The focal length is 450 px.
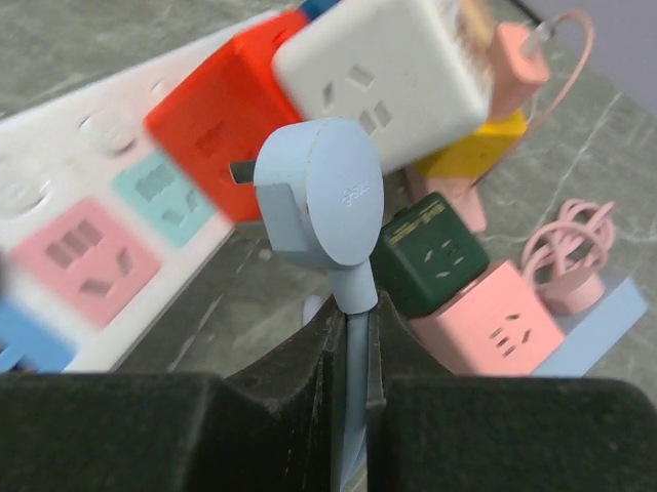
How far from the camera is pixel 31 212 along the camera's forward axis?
14.4 centimetres

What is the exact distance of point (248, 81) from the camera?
0.499ft

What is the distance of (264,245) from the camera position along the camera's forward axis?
29.2cm

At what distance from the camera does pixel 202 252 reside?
0.18 metres

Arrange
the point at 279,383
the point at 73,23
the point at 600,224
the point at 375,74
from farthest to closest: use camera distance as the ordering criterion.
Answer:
the point at 600,224 > the point at 73,23 > the point at 375,74 > the point at 279,383

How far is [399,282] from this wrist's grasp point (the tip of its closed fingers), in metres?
0.12

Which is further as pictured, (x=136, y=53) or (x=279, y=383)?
(x=136, y=53)

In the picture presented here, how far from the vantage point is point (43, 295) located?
138 mm

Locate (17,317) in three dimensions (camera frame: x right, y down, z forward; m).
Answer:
(-0.085, 0.020, 0.132)

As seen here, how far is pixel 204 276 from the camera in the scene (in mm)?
272

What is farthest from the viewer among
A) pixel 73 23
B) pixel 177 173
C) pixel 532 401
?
pixel 73 23

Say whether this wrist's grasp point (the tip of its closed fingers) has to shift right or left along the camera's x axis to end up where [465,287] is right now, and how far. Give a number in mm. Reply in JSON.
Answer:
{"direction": "right", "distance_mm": 70}

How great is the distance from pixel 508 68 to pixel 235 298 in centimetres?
20.9

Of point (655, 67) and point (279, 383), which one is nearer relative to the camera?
point (279, 383)

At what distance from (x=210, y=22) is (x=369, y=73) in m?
0.26

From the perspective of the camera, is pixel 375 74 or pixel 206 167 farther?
pixel 206 167

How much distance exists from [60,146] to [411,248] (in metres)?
0.17

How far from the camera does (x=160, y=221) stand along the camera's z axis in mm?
172

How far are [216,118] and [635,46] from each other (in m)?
0.55

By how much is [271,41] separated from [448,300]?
169mm

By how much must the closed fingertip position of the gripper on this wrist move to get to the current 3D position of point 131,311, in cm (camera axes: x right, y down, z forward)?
(-7.5, 0.3, 0.4)

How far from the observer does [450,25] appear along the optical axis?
0.441ft

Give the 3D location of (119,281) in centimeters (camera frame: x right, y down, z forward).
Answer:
(-6.8, 1.2, 15.3)

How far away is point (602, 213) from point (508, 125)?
0.16 m

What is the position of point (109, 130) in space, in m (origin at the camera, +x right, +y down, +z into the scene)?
(-0.079, -0.042, 0.171)

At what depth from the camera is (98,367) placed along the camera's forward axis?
0.461ft

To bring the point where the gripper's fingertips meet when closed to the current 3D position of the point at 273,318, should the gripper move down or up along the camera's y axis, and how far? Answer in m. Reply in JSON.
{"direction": "down", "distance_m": 0.026}
